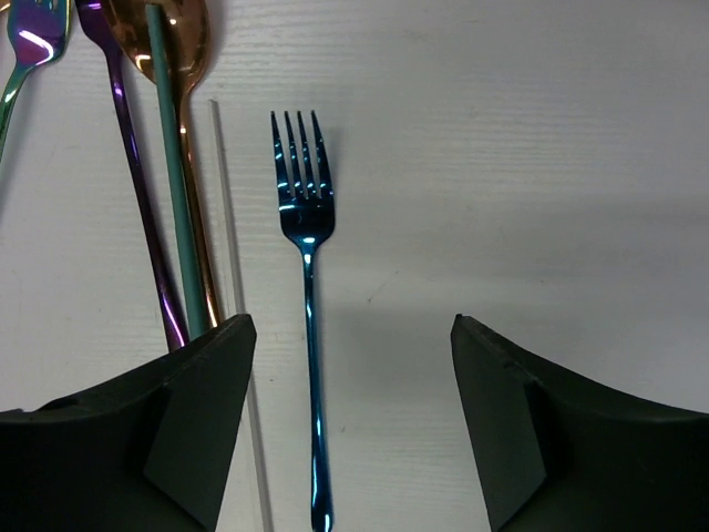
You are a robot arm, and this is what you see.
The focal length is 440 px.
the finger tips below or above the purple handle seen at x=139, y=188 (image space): Below.
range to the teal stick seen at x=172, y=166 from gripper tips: 102 mm.
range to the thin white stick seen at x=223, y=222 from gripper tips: 79 mm.
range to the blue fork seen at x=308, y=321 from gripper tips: 50 mm.
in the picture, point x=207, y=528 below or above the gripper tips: Below.
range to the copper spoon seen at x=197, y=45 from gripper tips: 123 mm.
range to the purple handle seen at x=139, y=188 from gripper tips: 112 mm.
